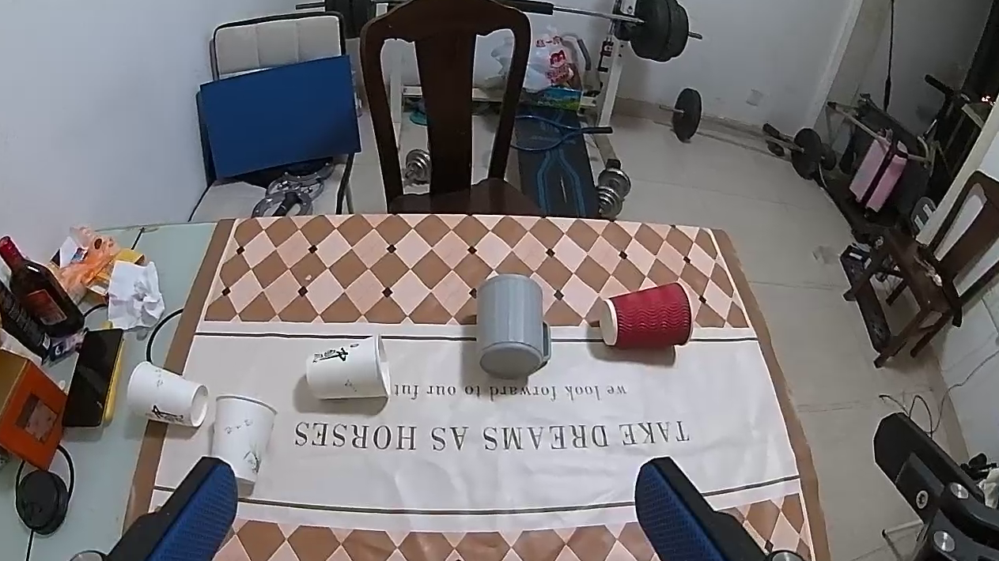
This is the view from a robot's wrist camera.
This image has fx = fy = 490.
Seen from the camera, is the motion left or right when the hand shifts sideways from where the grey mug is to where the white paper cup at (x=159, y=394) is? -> Left
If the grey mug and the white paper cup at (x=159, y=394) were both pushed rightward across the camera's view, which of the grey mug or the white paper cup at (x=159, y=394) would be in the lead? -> The grey mug
